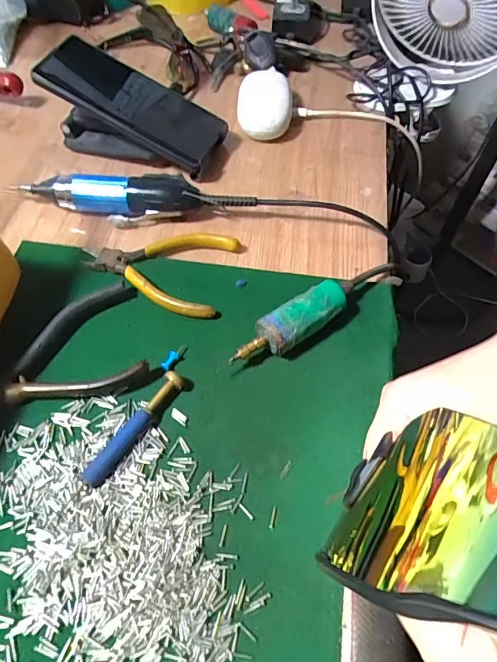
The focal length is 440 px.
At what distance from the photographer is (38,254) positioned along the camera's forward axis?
374 millimetres

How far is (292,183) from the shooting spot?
0.42m

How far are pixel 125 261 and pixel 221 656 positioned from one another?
27.4 centimetres

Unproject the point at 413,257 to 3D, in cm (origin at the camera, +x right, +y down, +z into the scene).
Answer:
(45.1, -20.2, 121.2)

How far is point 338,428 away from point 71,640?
0.621 feet

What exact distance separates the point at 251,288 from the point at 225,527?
0.577 ft

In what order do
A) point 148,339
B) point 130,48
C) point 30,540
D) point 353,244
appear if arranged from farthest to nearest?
point 130,48 > point 353,244 > point 148,339 > point 30,540

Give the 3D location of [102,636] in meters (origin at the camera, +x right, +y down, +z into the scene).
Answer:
(-0.075, 0.158, 0.229)

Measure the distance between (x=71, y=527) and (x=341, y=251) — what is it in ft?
0.93

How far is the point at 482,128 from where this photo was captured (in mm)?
1220

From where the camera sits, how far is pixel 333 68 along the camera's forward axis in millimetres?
527

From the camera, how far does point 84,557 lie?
0.814ft

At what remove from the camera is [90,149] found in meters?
0.44

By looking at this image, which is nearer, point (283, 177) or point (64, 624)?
point (64, 624)

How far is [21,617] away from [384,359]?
26.7cm

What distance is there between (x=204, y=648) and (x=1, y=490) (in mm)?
150

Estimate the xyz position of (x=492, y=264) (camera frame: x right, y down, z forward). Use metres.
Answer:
(0.717, -0.194, 1.305)

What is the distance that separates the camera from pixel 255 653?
0.23 meters

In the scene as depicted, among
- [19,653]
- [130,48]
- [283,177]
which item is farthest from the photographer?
[130,48]

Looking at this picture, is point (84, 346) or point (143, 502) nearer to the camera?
point (143, 502)

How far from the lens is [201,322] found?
1.102ft

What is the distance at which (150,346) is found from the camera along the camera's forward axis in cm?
32.7
